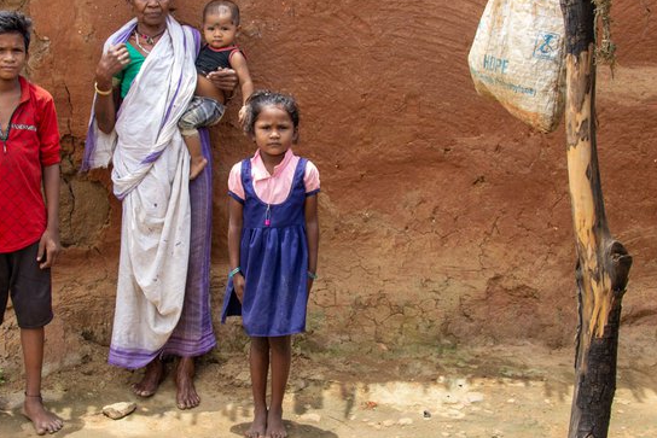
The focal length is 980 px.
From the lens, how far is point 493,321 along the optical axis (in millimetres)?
4809

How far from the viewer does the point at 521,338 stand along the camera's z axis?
4815 mm

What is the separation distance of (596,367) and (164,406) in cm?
219

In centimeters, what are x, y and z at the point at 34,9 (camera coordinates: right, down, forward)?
(-139, -99, 454)

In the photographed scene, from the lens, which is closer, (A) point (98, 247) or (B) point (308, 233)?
(B) point (308, 233)

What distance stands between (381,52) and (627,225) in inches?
57.0

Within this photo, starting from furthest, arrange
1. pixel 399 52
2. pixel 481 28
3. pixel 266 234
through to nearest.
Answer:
pixel 399 52, pixel 266 234, pixel 481 28

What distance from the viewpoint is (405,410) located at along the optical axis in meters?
4.34

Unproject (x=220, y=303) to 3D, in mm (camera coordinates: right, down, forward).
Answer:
(-531, 415, 4794)

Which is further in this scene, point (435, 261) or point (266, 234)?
point (435, 261)

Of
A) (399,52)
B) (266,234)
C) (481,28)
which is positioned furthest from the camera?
(399,52)

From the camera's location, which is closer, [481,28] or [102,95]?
[481,28]

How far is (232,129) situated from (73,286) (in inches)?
42.9

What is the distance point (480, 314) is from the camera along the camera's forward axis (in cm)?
480

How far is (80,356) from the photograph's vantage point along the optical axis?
15.1ft

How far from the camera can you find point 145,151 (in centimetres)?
428

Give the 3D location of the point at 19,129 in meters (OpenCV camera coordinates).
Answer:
(-1.28, -0.37, 3.98)

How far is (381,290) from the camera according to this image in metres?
4.78

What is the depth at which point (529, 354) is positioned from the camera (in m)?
4.76

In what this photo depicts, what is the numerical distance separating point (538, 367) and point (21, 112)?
2.62 metres

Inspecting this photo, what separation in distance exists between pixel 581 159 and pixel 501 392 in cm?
196

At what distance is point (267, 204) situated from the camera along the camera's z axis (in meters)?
3.89

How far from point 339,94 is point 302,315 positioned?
121 centimetres
